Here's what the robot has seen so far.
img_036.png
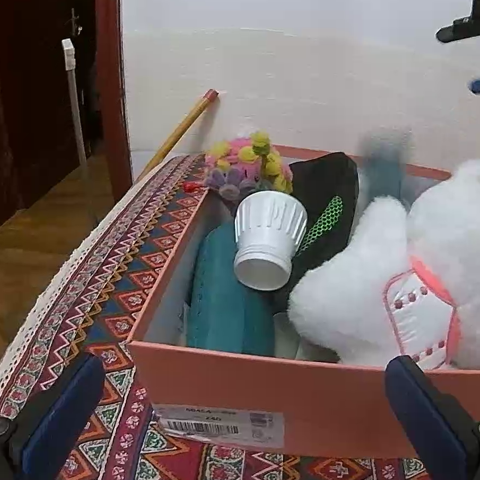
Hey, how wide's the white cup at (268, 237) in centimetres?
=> 4.9
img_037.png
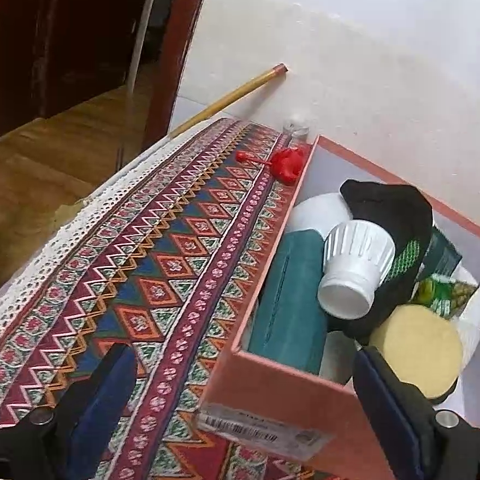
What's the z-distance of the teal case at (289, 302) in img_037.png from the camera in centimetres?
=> 23.0
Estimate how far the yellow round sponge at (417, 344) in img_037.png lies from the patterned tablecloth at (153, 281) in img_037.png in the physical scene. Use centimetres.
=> 23.9
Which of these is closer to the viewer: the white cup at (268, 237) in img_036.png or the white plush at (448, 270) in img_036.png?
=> white plush
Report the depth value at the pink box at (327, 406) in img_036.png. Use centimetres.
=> 17.3
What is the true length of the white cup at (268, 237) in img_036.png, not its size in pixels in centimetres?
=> 7.5
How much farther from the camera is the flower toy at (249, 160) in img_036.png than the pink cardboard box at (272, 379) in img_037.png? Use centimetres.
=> 10.7
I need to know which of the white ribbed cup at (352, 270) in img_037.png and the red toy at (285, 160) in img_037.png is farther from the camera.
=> red toy
